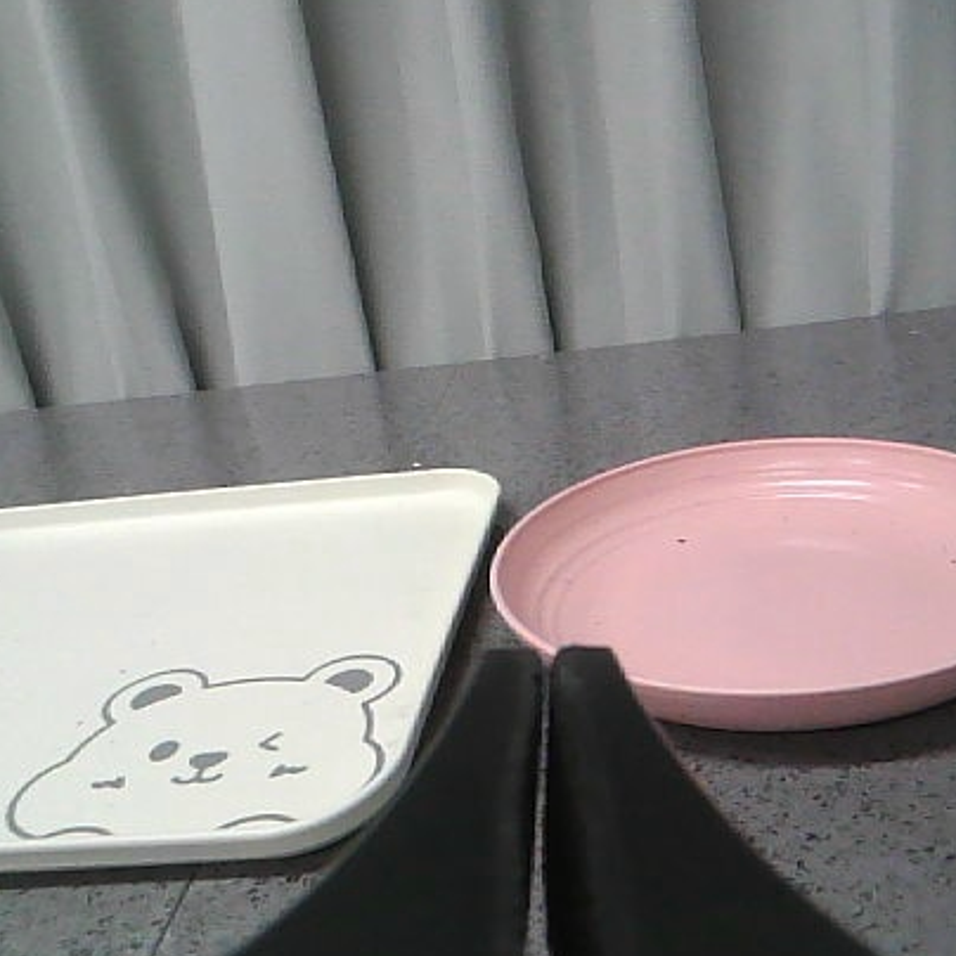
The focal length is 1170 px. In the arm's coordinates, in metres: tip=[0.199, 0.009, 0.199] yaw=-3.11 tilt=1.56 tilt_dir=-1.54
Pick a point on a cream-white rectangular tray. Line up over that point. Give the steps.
Cream-white rectangular tray: at (157, 677)
Going straight down, the gripper lands: below the picture
Error right in the picture ≈ -0.157 m
Error up in the picture ≈ 0.264 m
Picture right, in the arm's axes = (cos(yaw), sin(yaw)) = (cos(-3.11), sin(-3.11)) = (-1.000, -0.032)
Picture up, in the arm's axes = (-sin(yaw), cos(yaw)) = (0.032, -1.000)
Move = error right · picture right + error up · picture up = -0.157 · (-1.000, -0.032) + 0.264 · (0.032, -1.000) = (0.165, -0.259) m
New position = tip + move = (0.199, 0.009) + (0.165, -0.259) = (0.364, -0.250) m
Length of the move = √(0.165² + (-0.259)²) = 0.307 m
Lined up before moving (within 0.02 m)? 0.307 ≥ 0.02, so no
